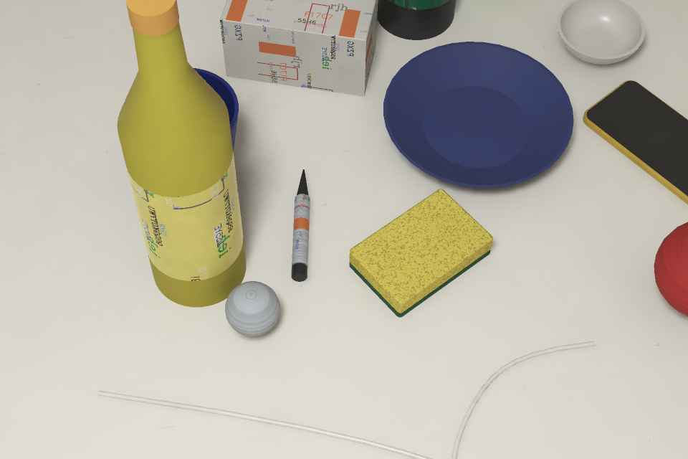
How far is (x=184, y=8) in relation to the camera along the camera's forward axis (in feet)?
3.612

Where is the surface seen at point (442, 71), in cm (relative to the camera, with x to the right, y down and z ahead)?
(8.9, -14.3, 104.1)

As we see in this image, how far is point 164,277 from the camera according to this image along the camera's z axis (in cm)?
89.0

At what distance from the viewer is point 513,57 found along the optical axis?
1039 mm

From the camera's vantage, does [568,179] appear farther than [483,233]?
Yes

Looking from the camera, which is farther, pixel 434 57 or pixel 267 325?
pixel 434 57

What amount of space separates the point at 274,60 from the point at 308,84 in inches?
1.56

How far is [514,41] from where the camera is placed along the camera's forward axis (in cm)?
107.9

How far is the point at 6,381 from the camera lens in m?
0.877

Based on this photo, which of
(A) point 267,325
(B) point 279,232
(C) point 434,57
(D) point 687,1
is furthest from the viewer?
(D) point 687,1

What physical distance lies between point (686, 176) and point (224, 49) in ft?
1.371

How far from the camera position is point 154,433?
0.854 meters

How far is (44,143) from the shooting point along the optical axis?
100.7 centimetres

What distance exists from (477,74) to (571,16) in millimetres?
116

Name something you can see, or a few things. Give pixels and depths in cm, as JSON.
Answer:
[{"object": "bowl", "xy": [600, 30], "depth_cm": 108.3}, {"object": "bottle", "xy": [180, 165], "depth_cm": 76.2}]

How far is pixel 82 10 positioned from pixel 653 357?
0.616 metres

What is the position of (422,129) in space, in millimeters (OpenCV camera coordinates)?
(69, -88, 1013)

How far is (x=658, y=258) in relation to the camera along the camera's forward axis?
0.892 meters
